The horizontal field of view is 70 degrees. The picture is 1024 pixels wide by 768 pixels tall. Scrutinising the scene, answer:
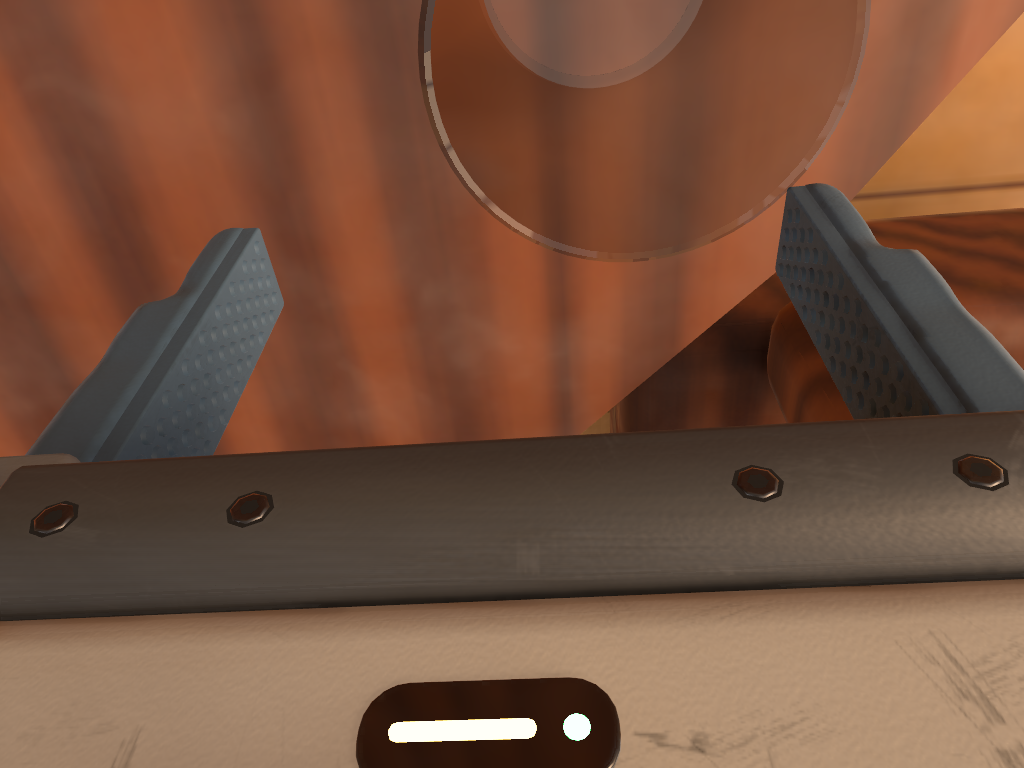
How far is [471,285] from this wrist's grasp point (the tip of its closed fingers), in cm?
10.1

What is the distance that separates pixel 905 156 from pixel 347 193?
2.346ft

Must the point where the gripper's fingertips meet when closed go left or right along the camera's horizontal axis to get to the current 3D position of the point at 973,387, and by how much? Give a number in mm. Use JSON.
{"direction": "right", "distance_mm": 59}

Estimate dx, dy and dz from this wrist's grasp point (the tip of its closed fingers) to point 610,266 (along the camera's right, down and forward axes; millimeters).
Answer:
(32, -11, 94)

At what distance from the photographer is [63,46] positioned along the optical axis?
0.699 ft

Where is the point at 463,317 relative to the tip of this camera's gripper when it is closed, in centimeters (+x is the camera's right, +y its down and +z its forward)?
(-2.0, 0.5, 10.8)

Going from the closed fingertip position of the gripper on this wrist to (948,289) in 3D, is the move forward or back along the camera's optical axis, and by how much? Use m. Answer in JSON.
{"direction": "back", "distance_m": 0.045}

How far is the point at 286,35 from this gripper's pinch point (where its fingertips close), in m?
0.11

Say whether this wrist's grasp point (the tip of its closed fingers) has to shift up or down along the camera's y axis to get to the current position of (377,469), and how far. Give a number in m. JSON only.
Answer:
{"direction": "down", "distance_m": 0.039}

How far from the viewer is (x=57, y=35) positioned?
0.21m

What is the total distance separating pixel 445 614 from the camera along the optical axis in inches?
2.46

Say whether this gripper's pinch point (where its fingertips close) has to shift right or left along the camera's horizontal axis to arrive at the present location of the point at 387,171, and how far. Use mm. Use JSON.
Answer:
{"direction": "left", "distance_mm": 42}

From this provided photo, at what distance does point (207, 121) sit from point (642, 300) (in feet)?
0.50

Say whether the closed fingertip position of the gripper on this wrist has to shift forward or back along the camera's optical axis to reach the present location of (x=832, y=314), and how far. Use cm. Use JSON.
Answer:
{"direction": "back", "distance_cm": 3.1}

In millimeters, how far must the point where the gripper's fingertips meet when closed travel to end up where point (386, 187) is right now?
95

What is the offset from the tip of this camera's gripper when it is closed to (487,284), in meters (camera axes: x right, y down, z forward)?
(-0.011, -0.005, 0.099)

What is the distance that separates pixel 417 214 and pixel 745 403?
0.25m

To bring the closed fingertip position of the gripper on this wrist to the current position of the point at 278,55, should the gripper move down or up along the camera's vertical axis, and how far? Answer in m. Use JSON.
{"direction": "up", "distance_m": 0.066}

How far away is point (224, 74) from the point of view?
217 mm

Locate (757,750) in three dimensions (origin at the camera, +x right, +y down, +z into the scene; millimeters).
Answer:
(17, 25, 51)
